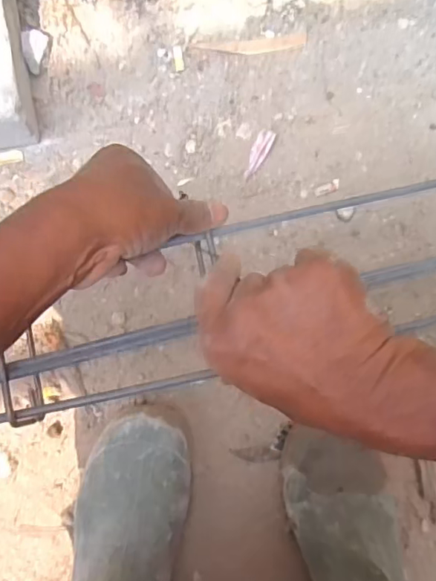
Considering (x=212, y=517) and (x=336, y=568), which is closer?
(x=336, y=568)

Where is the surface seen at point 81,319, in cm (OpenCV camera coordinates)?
(-13.9, 3.0, 54.1)

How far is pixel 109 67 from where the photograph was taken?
22.53 inches

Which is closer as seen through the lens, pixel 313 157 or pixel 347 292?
pixel 347 292

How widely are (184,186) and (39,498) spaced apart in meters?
0.35

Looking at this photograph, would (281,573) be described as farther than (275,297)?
Yes

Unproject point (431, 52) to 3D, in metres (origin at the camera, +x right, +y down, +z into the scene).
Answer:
(0.236, -0.262, 0.591)

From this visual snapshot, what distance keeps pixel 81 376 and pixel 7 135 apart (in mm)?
242

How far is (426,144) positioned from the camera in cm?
57.2

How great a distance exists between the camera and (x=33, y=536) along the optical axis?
516mm

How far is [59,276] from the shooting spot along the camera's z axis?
0.896 feet

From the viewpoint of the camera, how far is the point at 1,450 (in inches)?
20.68

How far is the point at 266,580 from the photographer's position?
1.707 ft

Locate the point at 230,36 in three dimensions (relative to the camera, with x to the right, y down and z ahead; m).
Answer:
(0.014, -0.274, 0.584)

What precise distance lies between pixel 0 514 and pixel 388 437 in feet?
1.40

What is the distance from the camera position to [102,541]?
0.47 metres

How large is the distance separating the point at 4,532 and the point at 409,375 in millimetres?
449

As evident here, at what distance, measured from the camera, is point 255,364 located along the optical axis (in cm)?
26.4

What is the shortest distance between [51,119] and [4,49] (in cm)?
8.2

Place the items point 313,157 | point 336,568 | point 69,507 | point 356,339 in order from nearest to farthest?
point 356,339
point 336,568
point 69,507
point 313,157

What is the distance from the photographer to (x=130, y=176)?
304 mm

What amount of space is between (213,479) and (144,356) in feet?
0.47

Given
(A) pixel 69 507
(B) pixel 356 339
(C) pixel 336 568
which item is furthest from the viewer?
(A) pixel 69 507
